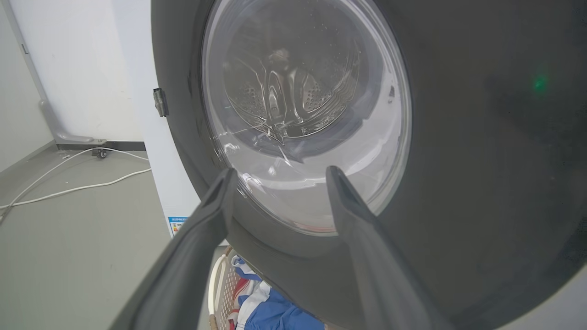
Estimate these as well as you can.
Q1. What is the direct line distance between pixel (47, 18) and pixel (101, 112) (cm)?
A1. 37.7 centimeters

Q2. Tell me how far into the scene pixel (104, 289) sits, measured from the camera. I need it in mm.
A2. 530 millimeters

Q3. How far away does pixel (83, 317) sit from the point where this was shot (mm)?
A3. 472 millimeters

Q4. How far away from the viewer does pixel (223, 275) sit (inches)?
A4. 17.6 inches

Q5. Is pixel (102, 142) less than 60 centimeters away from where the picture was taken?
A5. no

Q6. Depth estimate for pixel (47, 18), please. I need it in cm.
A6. 75.0 centimeters

